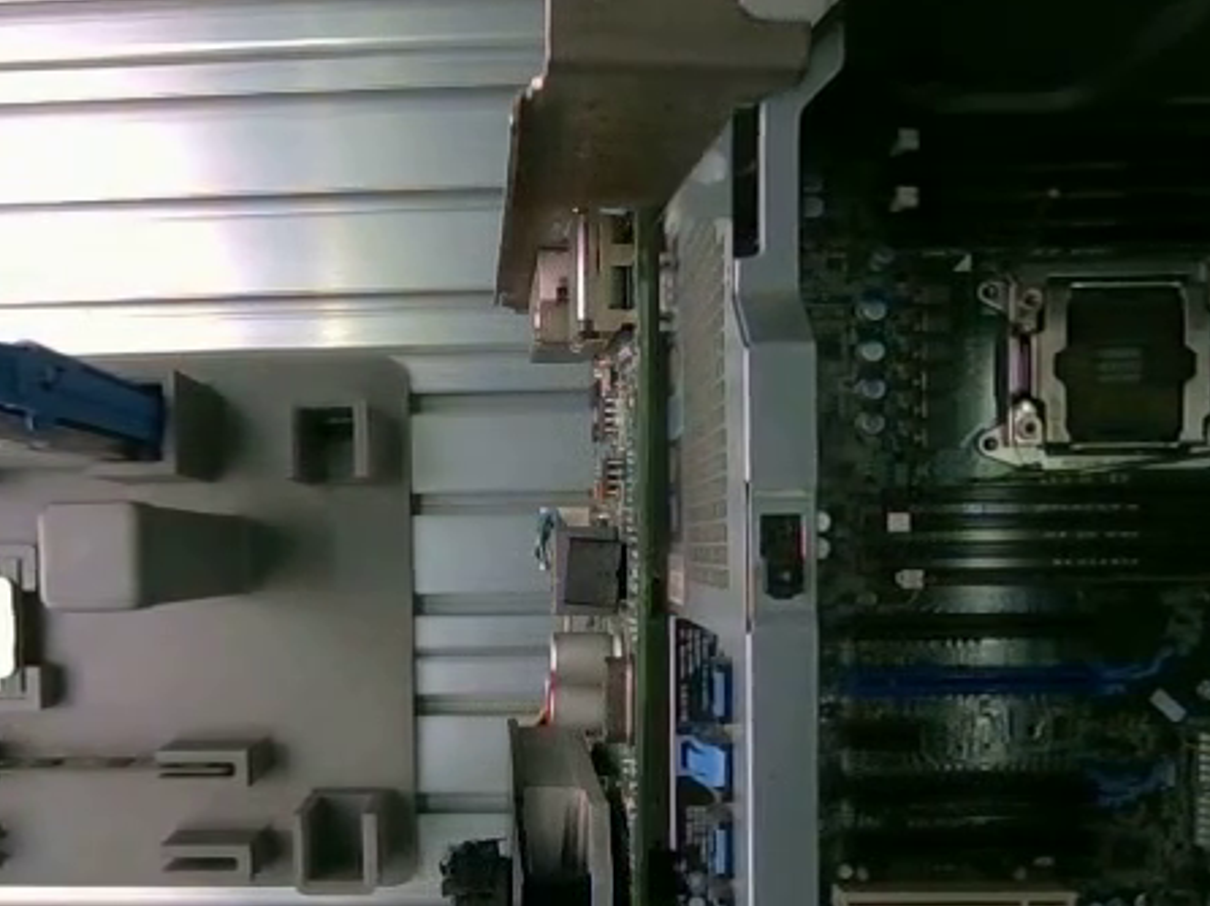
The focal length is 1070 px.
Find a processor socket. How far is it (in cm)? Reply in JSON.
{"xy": [1119, 372], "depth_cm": 38.9}
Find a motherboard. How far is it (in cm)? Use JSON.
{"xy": [1094, 530], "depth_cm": 39.2}
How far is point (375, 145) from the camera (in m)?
0.417
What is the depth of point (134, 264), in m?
0.425
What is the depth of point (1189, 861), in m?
0.398
